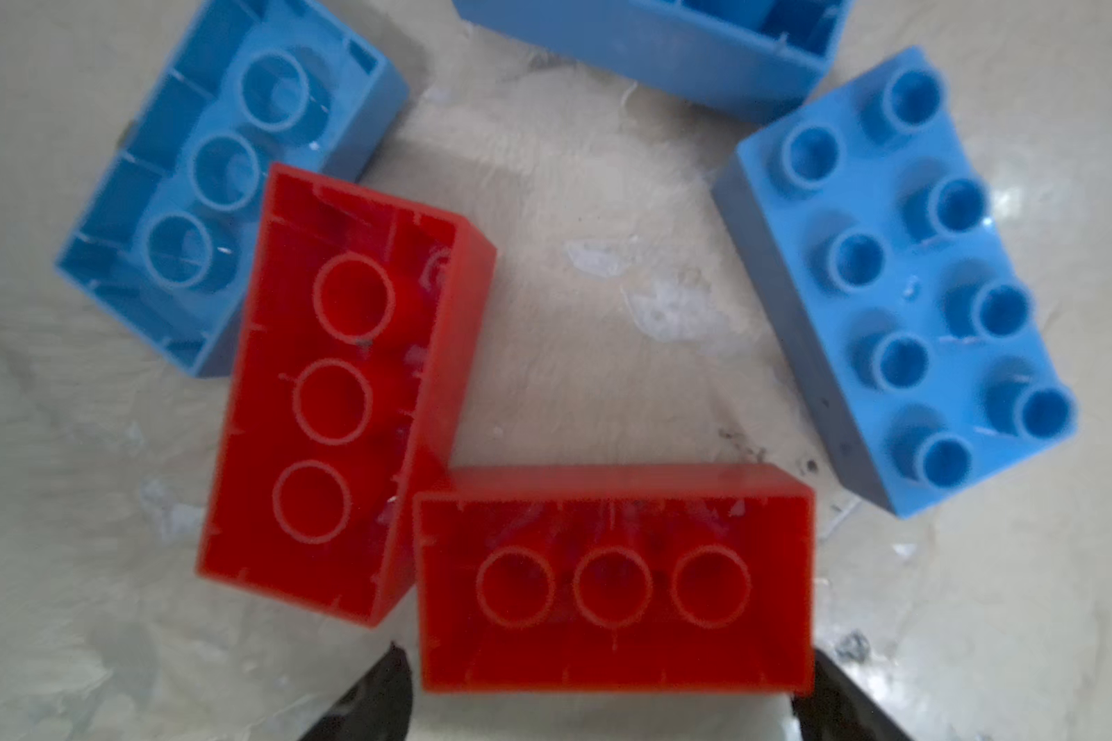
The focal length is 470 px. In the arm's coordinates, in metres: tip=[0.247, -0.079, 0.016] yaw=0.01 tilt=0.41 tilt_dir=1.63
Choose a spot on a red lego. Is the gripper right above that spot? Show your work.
Red lego: pixel (603, 577)
Going straight down, the gripper lands at: (599, 654)
Error right in the image ~ 0.001 m
Error up in the image ~ 0.022 m
Image right, in the arm's axes = (cos(yaw), sin(yaw)) = (cos(0.01), sin(0.01)) = (1.000, 0.010)
Image up, in the arm's axes = (-sin(yaw), cos(yaw)) = (-0.010, 1.000)
Move = error right * image right + error up * image up = 0.001 * (1.000, 0.010) + 0.022 * (-0.010, 1.000) = (0.001, 0.022) m
New position = tip + move = (0.247, -0.079) + (0.001, 0.022) = (0.248, -0.057) m
Length of the move = sqrt(0.001**2 + 0.022**2) = 0.022 m
Lined up (within 0.02 m)? 0.022 >= 0.02, so no
